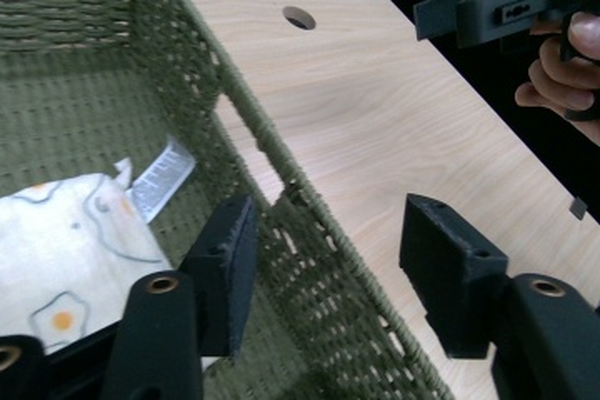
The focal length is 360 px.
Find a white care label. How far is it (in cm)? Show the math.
Position in the image: (152, 190)
Opposite edges: (147, 170), (174, 190)
Size in pixels = √((174 - 147)² + (190 - 170)²) = 34 px
Real size ≈ 2.7 cm
Depth = focal length × real size / size in pixels = 360 × 2.7 / 34 = 28.6 cm
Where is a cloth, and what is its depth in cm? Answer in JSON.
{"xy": [52, 250], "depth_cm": 21.2}
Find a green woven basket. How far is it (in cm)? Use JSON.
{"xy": [84, 77], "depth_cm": 30.3}
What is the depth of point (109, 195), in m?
0.235
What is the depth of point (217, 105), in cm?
35.7
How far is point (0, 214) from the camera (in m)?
0.204
